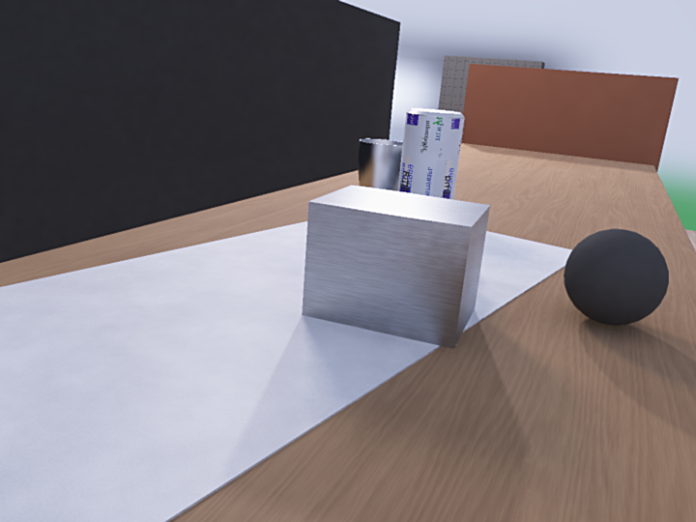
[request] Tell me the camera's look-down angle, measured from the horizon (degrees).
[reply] 17
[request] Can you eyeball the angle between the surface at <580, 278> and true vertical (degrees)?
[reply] 1
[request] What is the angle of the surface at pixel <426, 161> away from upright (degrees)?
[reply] 0
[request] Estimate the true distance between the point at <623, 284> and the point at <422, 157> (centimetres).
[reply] 33
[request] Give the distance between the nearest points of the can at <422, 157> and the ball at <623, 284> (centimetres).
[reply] 25
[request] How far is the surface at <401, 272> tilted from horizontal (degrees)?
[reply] 90
